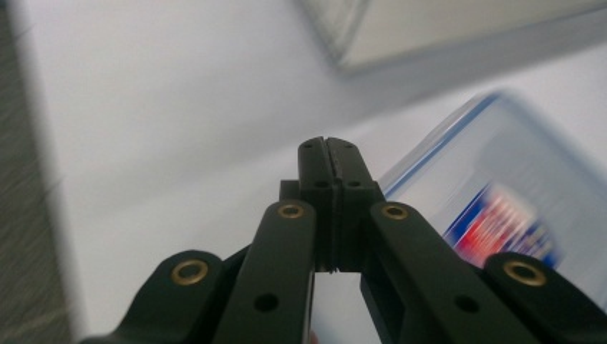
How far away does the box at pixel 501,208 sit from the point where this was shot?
246 millimeters
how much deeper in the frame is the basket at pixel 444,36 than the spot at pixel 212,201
80 millimeters
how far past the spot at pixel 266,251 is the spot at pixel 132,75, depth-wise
162 millimeters
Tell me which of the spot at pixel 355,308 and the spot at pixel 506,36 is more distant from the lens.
the spot at pixel 506,36
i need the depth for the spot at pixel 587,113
303 millimeters
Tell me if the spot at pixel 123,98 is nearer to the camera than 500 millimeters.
yep
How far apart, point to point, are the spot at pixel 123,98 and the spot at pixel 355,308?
214 millimeters
